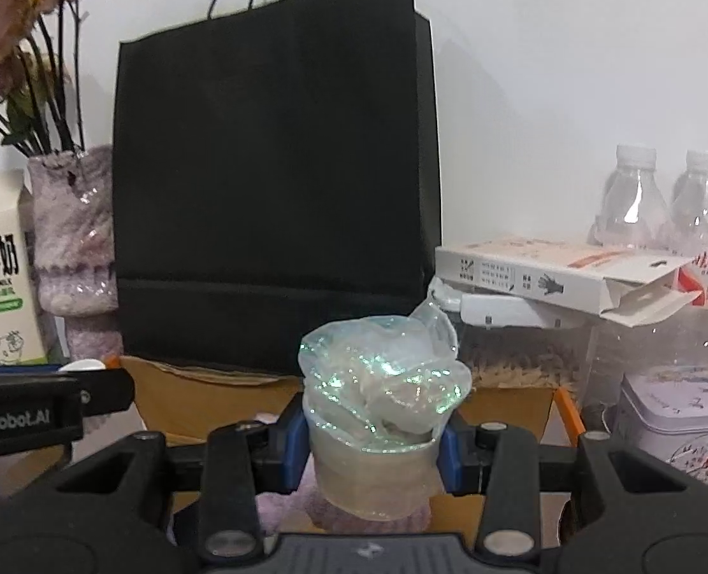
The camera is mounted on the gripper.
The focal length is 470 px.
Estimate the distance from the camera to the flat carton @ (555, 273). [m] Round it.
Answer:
0.25
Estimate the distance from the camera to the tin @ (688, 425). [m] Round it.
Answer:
0.24
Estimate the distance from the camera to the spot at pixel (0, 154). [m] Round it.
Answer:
0.54
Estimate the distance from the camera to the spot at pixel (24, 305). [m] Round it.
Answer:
0.38
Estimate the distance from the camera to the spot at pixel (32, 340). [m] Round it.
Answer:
0.39
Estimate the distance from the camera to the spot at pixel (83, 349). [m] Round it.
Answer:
0.40
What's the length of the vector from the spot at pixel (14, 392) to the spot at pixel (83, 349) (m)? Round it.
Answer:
0.35
